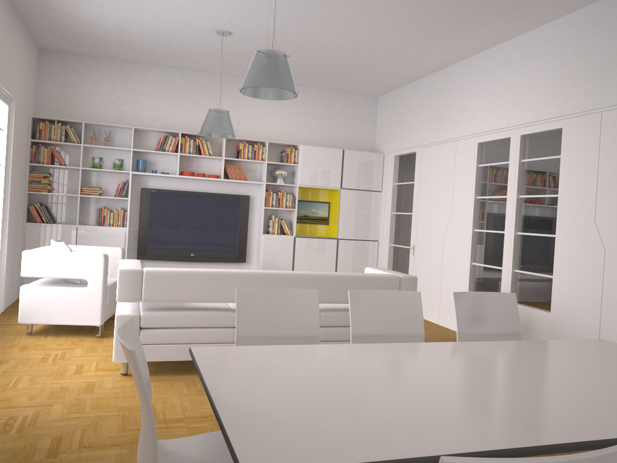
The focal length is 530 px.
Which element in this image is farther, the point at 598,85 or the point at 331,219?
the point at 331,219

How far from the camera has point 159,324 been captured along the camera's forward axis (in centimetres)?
422

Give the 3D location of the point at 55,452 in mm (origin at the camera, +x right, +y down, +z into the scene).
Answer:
(-1353, 1239, 2852)

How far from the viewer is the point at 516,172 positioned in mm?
5883

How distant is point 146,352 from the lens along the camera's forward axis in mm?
4190

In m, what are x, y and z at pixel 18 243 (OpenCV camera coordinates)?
(-3.80, 0.31, 6.99)

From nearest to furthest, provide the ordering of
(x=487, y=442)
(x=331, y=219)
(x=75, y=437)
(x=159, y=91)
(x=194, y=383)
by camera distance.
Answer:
(x=487, y=442), (x=75, y=437), (x=194, y=383), (x=159, y=91), (x=331, y=219)

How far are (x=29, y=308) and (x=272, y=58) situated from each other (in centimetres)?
344

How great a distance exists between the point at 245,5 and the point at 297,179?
3413 mm

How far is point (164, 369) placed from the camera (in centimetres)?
442

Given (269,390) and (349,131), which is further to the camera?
(349,131)

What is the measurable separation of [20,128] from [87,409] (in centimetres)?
454

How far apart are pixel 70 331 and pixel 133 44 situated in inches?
153

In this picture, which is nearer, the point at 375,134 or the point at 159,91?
the point at 159,91

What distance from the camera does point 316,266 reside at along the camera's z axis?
8.66 meters

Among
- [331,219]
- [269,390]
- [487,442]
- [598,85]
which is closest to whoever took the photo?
[487,442]

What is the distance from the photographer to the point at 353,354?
8.01ft

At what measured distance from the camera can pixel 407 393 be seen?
193 cm

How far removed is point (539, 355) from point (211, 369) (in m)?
1.62

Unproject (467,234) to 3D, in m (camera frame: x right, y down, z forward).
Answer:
(1.99, 0.17, 6.66)

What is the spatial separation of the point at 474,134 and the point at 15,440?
5.65 metres

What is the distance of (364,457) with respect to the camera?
1.39 meters

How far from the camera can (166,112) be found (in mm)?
8234
